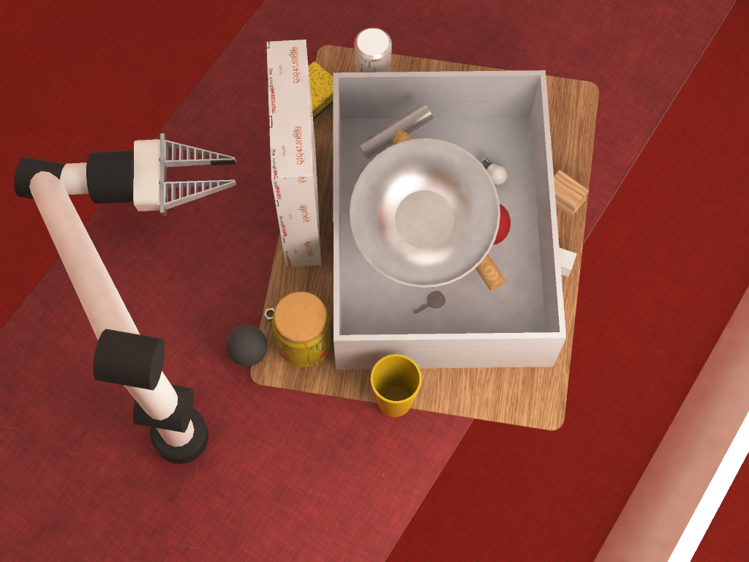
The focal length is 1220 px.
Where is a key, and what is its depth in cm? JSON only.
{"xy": [432, 301], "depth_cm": 171.5}
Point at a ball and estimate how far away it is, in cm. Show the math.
Position in the image: (246, 345)
Edge pixels: (226, 345), (267, 345)
Size in the image = 267 - 226 = 41 px
Actual size ≈ 5.5 cm
Depth = focal length × actual size / size in the image = 1220 × 5.5 / 41 = 163.7 cm
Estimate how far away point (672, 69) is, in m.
1.868
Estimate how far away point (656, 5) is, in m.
1.912
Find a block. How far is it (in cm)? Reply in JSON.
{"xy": [568, 193], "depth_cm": 174.8}
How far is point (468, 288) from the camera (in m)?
1.726
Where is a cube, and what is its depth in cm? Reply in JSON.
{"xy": [566, 261], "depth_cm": 171.6}
